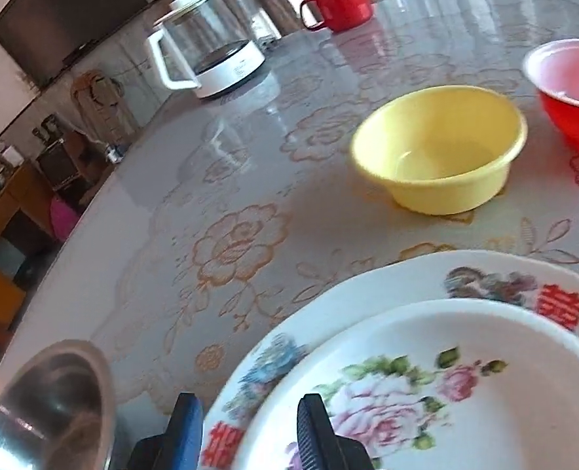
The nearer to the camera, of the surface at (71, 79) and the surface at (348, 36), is the surface at (348, 36).
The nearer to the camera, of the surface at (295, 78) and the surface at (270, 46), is the surface at (295, 78).
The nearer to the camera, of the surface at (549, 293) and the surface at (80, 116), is the surface at (549, 293).
